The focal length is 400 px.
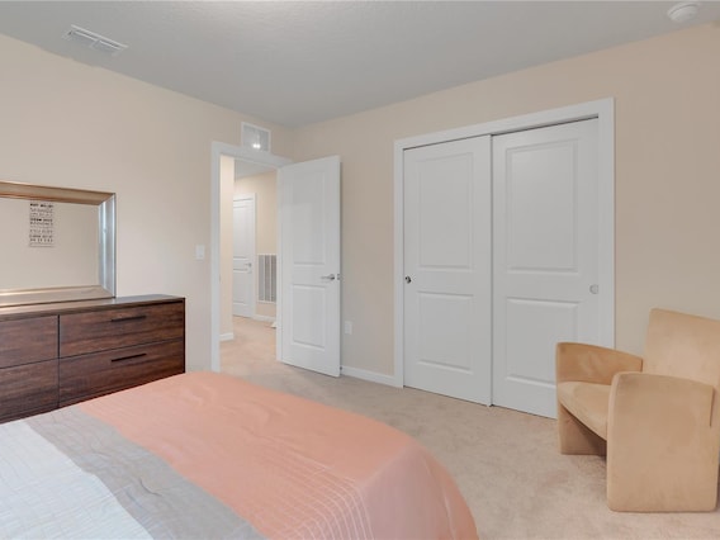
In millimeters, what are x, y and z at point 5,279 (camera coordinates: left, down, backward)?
(2102, 56, -2416)

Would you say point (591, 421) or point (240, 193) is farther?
point (240, 193)

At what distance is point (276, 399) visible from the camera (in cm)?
146

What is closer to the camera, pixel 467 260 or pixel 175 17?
pixel 175 17

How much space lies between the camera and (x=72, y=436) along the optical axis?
45.2 inches

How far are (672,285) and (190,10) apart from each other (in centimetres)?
310

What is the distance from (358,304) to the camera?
377 centimetres

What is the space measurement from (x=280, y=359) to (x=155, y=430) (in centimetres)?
311

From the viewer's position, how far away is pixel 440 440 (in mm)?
2469

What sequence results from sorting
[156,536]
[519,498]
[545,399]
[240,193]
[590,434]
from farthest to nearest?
1. [240,193]
2. [545,399]
3. [590,434]
4. [519,498]
5. [156,536]

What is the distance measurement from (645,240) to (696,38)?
116cm

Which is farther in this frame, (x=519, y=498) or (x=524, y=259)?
(x=524, y=259)

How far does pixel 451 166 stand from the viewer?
3.18m

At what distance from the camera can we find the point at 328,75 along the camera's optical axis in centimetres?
290

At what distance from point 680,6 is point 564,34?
0.54 m

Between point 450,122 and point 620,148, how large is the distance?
3.98 feet

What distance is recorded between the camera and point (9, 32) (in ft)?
7.72

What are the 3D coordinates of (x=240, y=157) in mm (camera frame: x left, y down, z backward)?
(1097, -1028, -3702)

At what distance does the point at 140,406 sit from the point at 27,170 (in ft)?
6.58

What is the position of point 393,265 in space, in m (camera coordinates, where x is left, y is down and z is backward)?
(-0.29, -0.04, -3.51)

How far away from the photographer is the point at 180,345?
9.24 feet

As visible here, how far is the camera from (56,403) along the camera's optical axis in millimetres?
2231

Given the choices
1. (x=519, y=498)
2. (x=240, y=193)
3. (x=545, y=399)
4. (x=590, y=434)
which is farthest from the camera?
(x=240, y=193)
